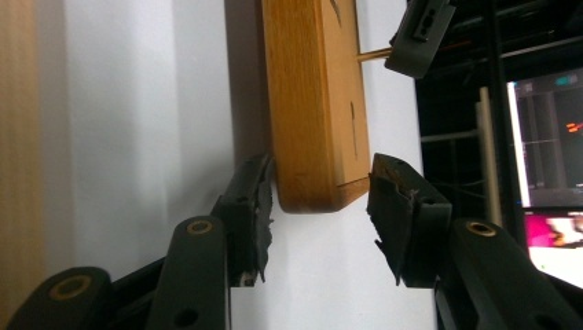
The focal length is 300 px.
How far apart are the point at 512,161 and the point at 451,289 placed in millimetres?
1355

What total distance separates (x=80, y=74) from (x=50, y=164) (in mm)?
24

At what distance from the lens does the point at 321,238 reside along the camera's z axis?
18.1 centimetres

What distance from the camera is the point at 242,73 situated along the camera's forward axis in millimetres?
131

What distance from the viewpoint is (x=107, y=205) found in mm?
81

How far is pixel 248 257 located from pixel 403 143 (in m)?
0.362

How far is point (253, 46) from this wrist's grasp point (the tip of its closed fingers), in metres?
0.072

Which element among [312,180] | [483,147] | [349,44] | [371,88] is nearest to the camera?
[312,180]

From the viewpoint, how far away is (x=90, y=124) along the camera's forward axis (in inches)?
3.09

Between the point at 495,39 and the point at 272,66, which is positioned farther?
the point at 495,39

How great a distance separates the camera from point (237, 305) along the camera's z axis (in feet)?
0.368

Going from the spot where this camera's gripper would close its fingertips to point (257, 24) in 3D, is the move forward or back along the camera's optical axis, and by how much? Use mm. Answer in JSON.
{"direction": "forward", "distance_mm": 31}

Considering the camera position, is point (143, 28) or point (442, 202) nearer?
point (442, 202)

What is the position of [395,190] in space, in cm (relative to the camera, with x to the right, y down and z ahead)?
(2.7, 0.7, 7.8)

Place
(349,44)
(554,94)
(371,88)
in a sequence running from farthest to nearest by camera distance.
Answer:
(554,94) → (371,88) → (349,44)

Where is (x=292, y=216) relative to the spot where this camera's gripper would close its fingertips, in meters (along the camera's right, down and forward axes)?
(-0.008, 0.021, 0.045)

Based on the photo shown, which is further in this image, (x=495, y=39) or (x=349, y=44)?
(x=495, y=39)

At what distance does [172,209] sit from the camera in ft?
0.320

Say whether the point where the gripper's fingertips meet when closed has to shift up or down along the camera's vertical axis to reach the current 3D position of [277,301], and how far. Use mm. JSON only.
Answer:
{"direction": "down", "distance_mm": 58}

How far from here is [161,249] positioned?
9.3 centimetres

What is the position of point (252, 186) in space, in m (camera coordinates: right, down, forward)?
(-0.010, 0.005, 0.076)

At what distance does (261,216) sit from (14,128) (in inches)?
2.33

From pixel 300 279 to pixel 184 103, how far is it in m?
0.108

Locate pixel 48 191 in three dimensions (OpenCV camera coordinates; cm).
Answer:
(-5.7, 0.6, 7.0)

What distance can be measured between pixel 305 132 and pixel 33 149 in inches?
2.63

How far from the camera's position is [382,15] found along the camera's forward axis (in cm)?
34.8

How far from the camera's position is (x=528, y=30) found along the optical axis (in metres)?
1.635
